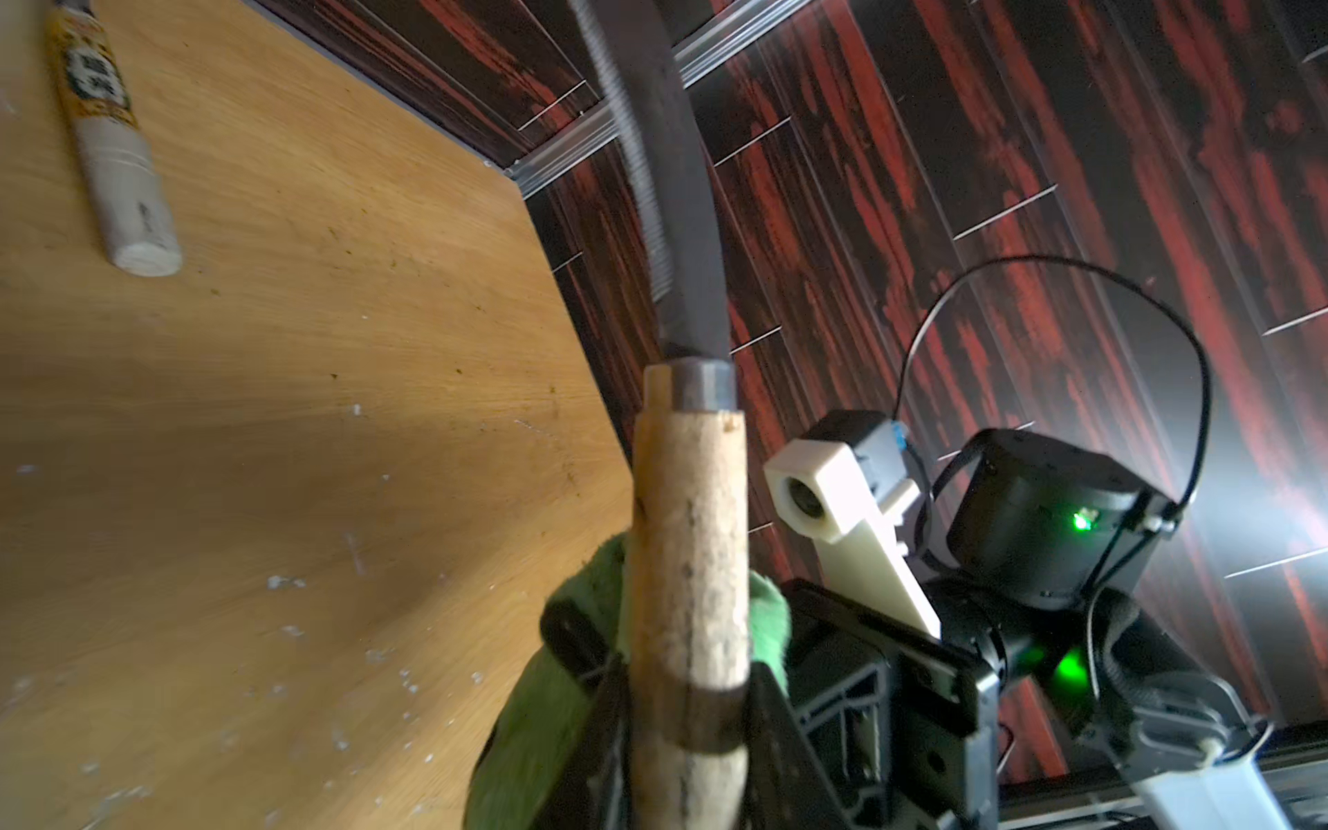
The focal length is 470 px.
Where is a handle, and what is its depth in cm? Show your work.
Pixel: (689, 667)
Endpoints: (629, 598), (747, 596)
Apparent size = sqrt((747 - 629)^2 + (598 - 596)^2) = 118 px
Actual size ≈ 2.0 cm
Depth = focal length * actual size / apparent size = 470 * 2.0 / 118 = 8.0 cm
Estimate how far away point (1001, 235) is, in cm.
54.5
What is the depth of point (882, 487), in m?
0.178
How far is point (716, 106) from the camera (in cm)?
62.3
